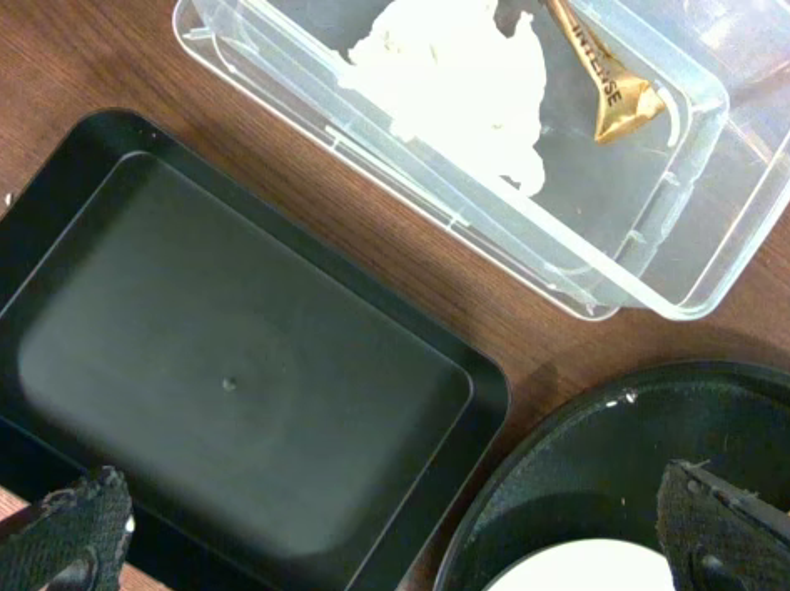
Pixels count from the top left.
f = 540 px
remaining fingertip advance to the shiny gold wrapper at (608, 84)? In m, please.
0.280
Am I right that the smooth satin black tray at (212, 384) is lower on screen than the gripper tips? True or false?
False
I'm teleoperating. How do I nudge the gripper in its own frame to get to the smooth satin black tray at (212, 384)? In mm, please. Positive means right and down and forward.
[-107, 107, 187]
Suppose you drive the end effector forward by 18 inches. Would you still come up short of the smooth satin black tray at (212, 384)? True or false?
False
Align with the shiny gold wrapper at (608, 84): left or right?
right
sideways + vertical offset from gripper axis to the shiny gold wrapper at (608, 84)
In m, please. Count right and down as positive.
[0.126, -0.047]
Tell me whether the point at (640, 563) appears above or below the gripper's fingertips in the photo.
Below
